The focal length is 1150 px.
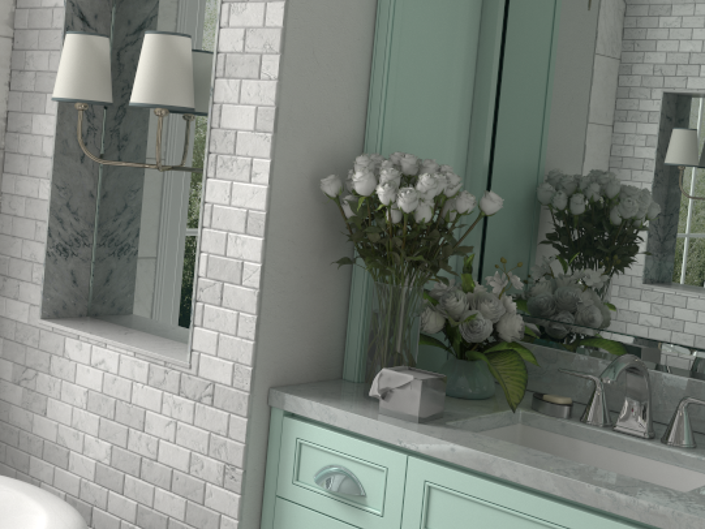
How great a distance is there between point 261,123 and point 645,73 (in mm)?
1040

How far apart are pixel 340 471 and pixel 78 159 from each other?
137cm

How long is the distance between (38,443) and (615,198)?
188cm

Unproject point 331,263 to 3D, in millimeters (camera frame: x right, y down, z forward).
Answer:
(-58, -3, 3155)

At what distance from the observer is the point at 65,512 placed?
304cm

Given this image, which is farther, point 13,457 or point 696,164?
point 13,457

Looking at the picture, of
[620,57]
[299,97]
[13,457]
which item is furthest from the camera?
[13,457]

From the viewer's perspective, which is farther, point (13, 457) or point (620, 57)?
point (13, 457)

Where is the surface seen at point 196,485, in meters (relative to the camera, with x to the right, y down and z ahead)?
(-0.42, 0.59, 3.11)

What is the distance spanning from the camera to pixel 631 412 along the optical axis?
2962 mm

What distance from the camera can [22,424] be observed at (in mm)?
3627

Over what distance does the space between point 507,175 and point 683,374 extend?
0.75 m

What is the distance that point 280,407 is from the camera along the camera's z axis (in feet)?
9.85

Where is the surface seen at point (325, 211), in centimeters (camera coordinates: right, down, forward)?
(-7, -14, 310)

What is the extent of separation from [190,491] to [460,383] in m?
0.78

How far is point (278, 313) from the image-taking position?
3018 mm

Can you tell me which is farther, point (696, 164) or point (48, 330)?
point (48, 330)

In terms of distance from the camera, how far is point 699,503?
2.40 m

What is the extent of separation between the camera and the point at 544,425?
308 cm

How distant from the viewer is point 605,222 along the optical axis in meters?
3.21

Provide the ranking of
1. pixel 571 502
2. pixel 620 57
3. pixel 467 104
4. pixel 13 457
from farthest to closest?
1. pixel 13 457
2. pixel 467 104
3. pixel 620 57
4. pixel 571 502

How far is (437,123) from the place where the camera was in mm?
3339

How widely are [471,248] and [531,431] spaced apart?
1.68ft
